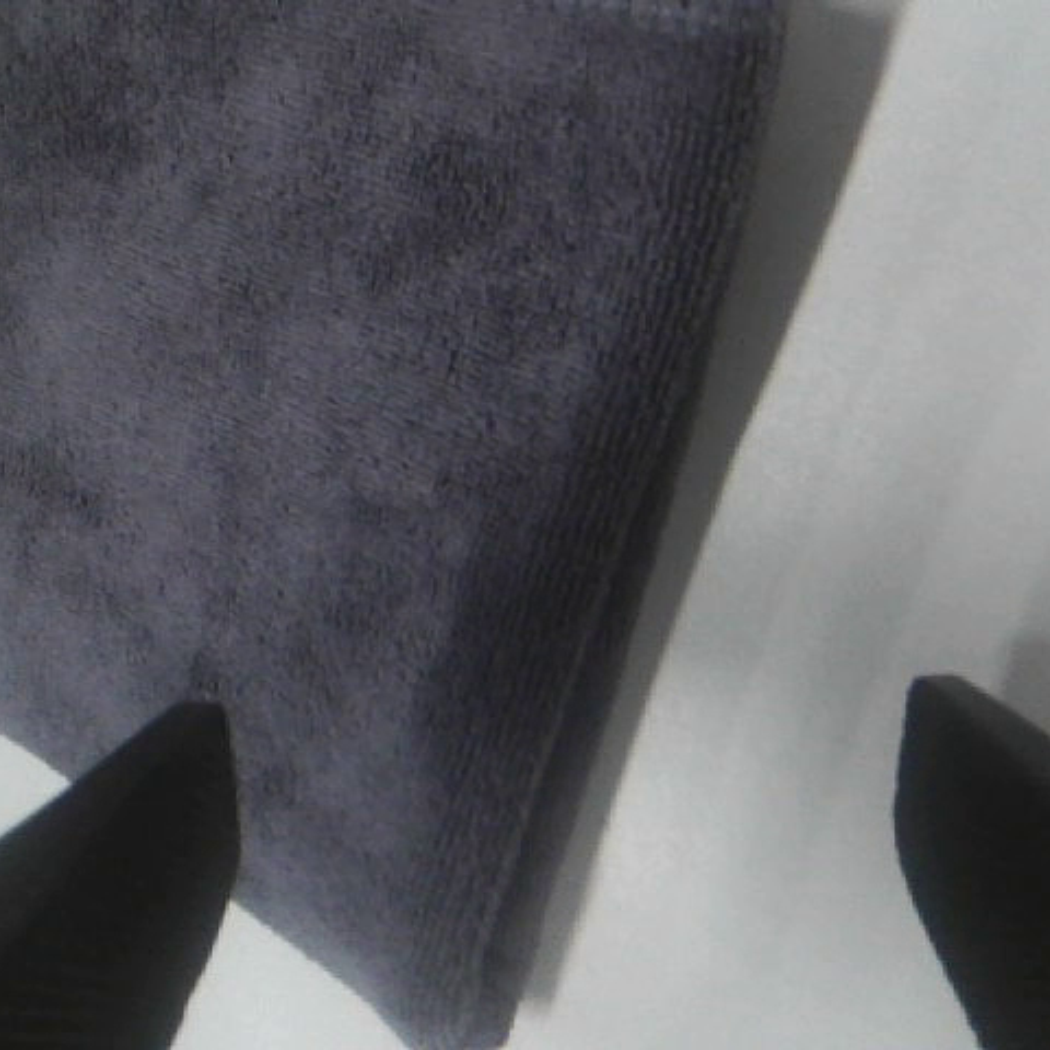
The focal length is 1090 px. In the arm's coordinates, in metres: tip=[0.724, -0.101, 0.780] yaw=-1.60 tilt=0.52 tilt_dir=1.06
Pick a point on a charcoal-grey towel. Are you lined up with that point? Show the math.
Charcoal-grey towel: at (305, 305)
Where the gripper would land: (692, 658)
Gap right in the image ≈ -0.059 m
Gap up in the image ≈ 0.052 m
Image right, in the arm's axes = (cos(yaw), sin(yaw)) = (cos(-1.60), sin(-1.60)) = (-0.029, -1.000)
Image up, in the arm's axes = (-sin(yaw), cos(yaw)) = (1.000, -0.029)
Move = gap right × image right + gap up × image up = -0.059 × (-0.029, -1.000) + 0.052 × (1.000, -0.029) = (0.054, 0.057) m
Goal = tip + move = (0.724, -0.101) + (0.054, 0.057) = (0.778, -0.044) m
Length of the move = √(0.054² + 0.057²) = 0.079 m
Lined up (within 0.02 m)? 0.079 ≥ 0.02, so no
